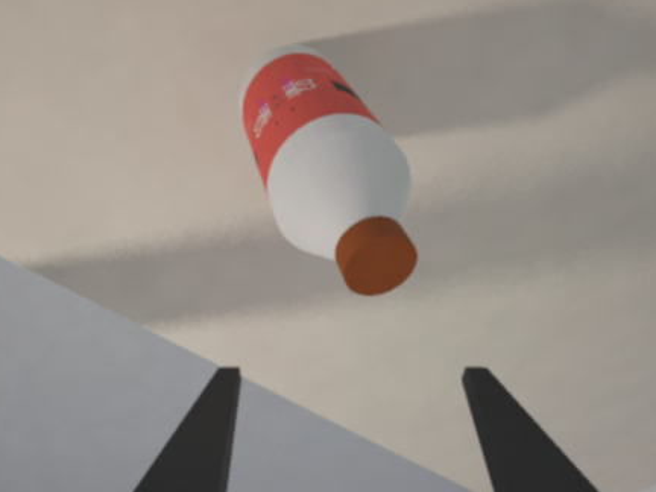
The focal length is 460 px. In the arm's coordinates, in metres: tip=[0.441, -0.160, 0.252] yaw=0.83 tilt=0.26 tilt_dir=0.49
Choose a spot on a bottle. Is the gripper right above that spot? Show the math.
Bottle: at (328, 167)
Going straight down, the gripper lands at: (229, 54)
Error right in the picture ~ 0.024 m
Error up in the picture ~ -0.007 m
Picture right, in the arm's axes = (cos(yaw), sin(yaw)) = (cos(0.83), sin(0.83)) = (0.675, 0.738)
Picture up, in the arm's axes = (-sin(yaw), cos(yaw)) = (-0.738, 0.675)
Move = error right * picture right + error up * picture up = 0.024 * (0.675, 0.738) + (-0.007) * (-0.738, 0.675) = (0.021, 0.013) m
Target = tip + move = (0.441, -0.160) + (0.021, 0.013) = (0.462, -0.147) m
Length of the move = sqrt(0.021**2 + 0.013**2) = 0.025 m
Lined up (within 0.02 m)? 0.025 >= 0.02, so no
